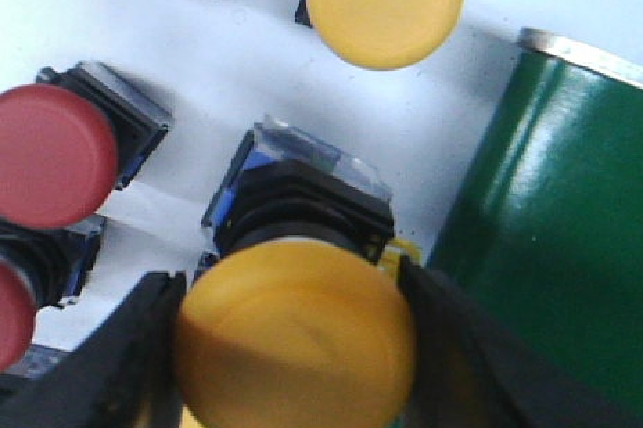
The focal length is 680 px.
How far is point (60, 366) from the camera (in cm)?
8.7
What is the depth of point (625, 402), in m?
0.196
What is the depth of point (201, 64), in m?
0.246
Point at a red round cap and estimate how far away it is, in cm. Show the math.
Position in the image: (43, 150)
Opposite edges: (42, 85), (42, 227)
Apparent size = 227 - 85 = 142 px
True size ≈ 3.8 cm
Distance from the camera = focal length · true size / apparent size = 680 · 3.8 / 142 = 18.2 cm
